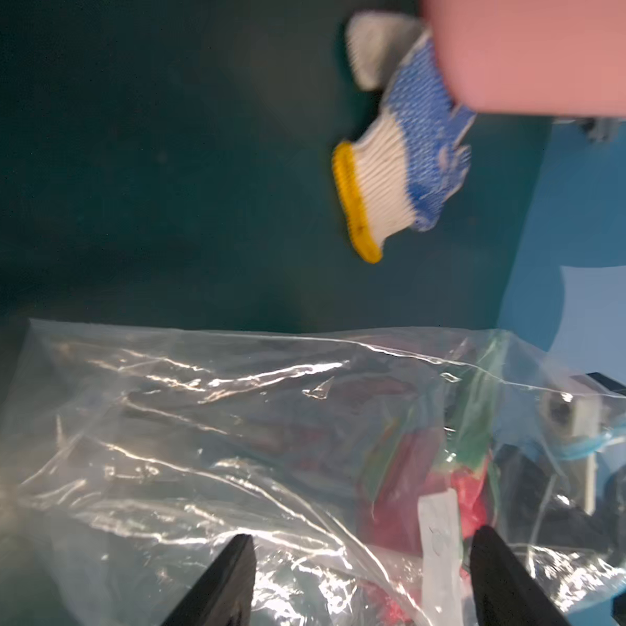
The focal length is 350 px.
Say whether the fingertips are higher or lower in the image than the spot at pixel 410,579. higher
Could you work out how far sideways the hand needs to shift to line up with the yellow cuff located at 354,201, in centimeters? left 0.5
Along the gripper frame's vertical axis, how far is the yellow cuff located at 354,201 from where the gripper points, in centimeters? up 5.9
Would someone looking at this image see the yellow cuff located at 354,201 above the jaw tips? yes
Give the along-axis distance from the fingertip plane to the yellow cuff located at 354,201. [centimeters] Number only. 15.6
